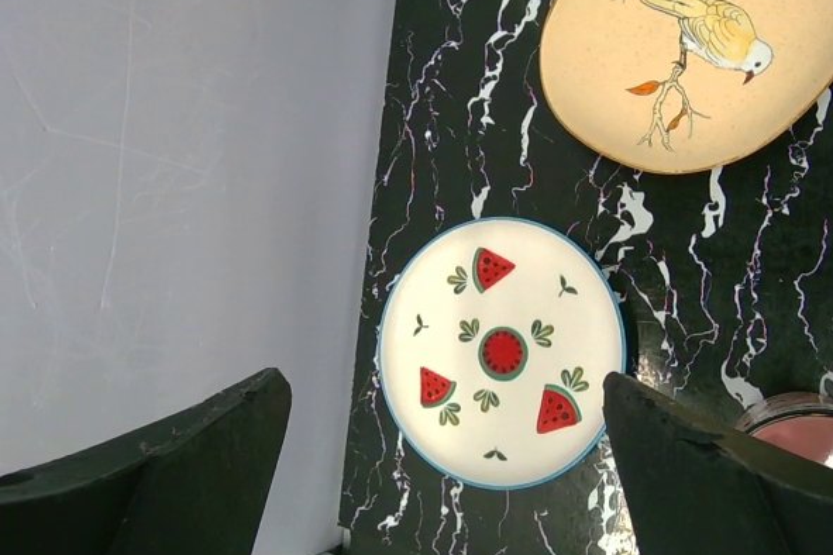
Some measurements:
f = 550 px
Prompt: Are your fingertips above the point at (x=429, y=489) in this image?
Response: yes

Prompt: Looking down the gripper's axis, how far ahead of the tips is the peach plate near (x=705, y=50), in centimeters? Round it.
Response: 29 centimeters

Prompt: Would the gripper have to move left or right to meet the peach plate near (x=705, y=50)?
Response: right

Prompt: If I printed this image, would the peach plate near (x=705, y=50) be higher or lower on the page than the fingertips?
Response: higher

